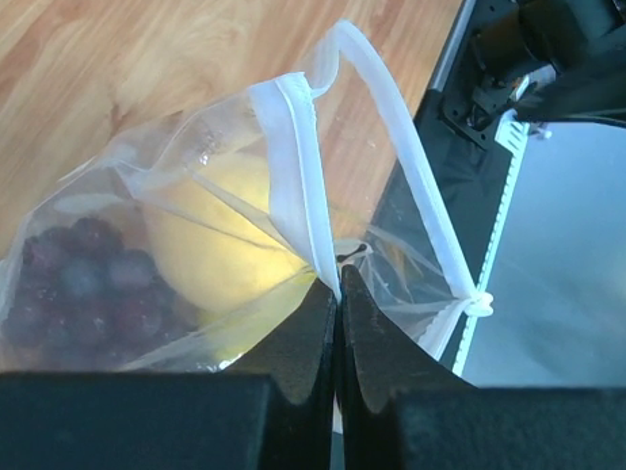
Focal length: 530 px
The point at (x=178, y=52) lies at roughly 0.367 m from the camera.
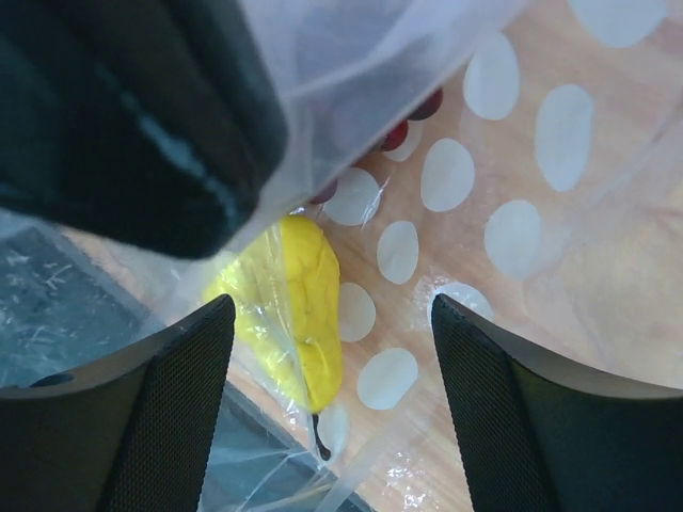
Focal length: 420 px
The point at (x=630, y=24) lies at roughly 0.181 m from the camera.
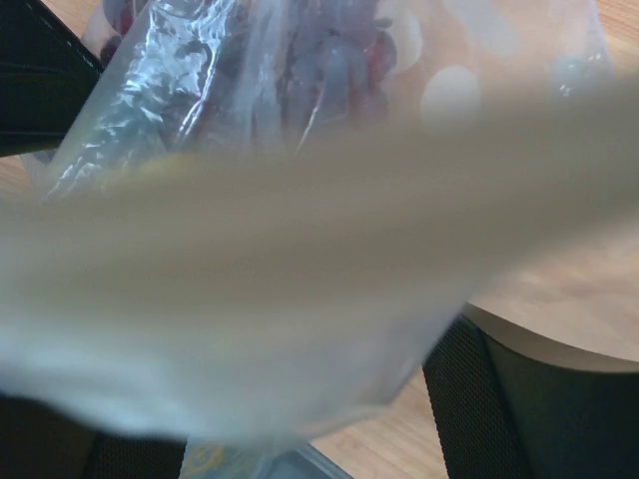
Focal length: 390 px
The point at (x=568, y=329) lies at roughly 0.160 m from the camera.
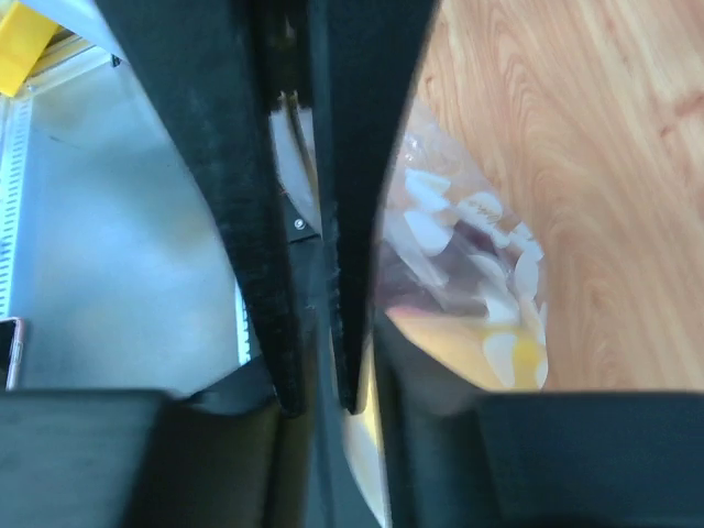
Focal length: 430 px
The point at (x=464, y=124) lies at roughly 0.397 m from the camera.
